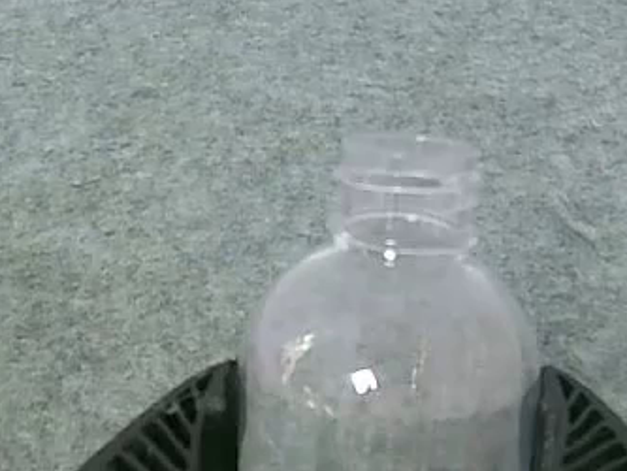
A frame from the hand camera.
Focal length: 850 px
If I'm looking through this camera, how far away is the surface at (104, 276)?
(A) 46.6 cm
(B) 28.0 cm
(B)
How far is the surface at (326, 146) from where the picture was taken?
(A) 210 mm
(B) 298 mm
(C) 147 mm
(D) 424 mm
(B)
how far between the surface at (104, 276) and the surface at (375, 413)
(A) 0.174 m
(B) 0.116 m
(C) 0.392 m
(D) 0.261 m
(A)
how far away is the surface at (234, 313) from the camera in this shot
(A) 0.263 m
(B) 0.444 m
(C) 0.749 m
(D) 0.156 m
(A)
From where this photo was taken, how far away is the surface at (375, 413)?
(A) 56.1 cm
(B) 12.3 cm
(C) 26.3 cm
(B)
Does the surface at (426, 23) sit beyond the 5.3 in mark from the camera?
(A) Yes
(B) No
(A)
